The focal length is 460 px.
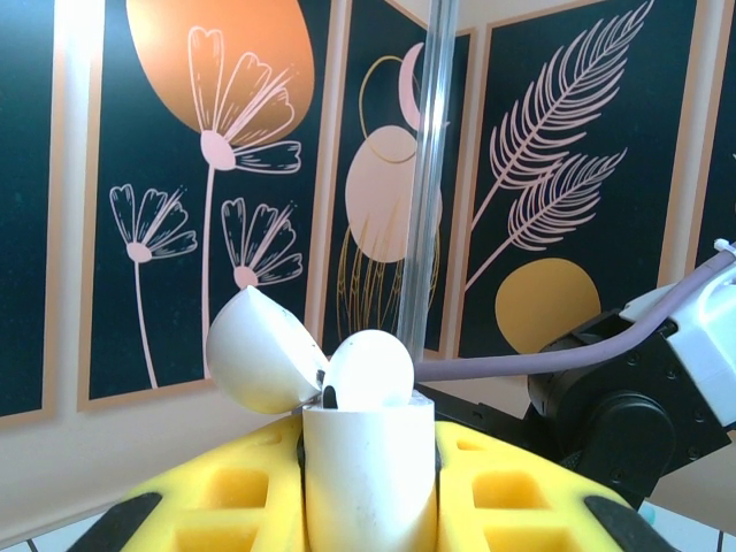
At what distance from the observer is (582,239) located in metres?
0.723

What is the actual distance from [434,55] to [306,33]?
1.016ft

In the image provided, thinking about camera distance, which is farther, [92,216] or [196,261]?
[196,261]

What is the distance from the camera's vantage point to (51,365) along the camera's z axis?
46.4cm

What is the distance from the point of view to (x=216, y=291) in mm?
599

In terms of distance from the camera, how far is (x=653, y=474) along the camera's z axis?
188mm

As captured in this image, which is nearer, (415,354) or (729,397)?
(729,397)

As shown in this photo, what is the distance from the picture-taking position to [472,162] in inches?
33.37

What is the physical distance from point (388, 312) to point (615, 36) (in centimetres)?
58.5

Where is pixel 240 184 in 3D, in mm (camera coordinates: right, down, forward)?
(-167, -125, 606)

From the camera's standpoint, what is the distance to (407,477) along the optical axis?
6.5 centimetres

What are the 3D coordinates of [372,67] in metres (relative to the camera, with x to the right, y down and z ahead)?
(0.011, -0.357, 0.765)

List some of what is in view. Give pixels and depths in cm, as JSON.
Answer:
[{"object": "upright white plastic charging case", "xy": [368, 506], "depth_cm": 6.3}]

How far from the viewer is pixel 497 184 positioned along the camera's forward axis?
0.816 meters

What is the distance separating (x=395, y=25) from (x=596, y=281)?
1.816ft

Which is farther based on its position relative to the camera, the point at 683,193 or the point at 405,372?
the point at 683,193

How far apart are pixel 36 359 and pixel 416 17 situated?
2.642 ft

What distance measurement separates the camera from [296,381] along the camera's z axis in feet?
0.271
